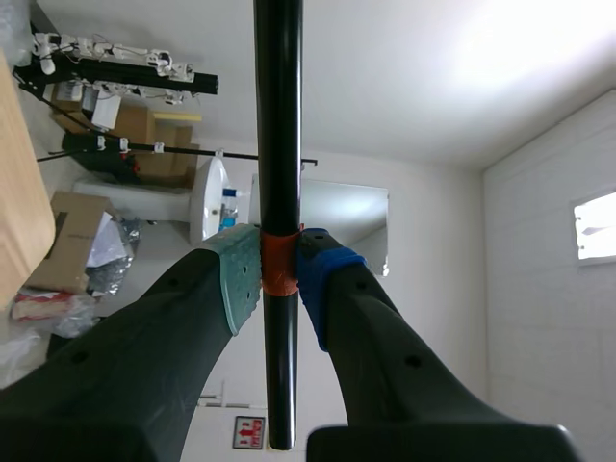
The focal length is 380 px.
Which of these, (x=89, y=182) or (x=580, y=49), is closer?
(x=580, y=49)

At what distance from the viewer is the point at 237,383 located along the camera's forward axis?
7.331ft

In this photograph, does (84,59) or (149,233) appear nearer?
(84,59)

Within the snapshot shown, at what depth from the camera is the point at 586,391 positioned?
1.721m

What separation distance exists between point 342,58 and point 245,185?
1.130 m

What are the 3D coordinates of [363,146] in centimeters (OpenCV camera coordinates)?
(32.9, -54.8, 251.8)

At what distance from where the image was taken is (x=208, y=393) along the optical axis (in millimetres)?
2202

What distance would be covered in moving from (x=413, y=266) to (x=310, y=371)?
98.9 cm

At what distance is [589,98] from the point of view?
1821 millimetres

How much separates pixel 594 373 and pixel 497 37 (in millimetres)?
1536

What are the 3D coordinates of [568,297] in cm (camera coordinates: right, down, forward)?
(127.8, 34.7, 187.0)

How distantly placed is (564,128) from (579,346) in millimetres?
1126

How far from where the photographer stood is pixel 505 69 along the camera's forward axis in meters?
1.666

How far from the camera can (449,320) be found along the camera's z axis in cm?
257.1

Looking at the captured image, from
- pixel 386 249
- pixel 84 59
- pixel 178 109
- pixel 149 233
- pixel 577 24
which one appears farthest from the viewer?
pixel 386 249

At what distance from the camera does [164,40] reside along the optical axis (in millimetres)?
1623

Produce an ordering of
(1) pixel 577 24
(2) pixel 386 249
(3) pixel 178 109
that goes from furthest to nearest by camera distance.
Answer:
(2) pixel 386 249, (3) pixel 178 109, (1) pixel 577 24

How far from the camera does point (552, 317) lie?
1.966m

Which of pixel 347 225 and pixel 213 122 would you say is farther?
pixel 347 225

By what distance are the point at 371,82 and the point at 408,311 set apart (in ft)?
4.972

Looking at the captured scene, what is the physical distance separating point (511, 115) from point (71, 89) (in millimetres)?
2209

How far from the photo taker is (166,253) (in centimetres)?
239.2

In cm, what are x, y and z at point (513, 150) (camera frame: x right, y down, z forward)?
(129.0, -50.7, 241.8)
